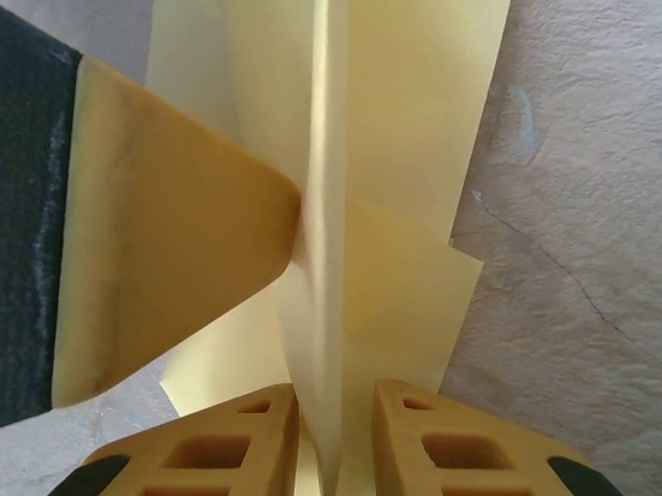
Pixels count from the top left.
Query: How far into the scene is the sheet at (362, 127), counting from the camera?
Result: roughly 0.090 m
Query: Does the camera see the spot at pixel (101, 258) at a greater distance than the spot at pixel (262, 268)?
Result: no
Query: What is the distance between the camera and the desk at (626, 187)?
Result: roughly 0.071 m
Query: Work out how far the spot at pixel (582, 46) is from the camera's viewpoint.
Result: roughly 0.073 m
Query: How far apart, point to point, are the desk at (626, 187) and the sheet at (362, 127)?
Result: roughly 0.046 m
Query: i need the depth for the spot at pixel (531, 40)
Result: roughly 0.076 m
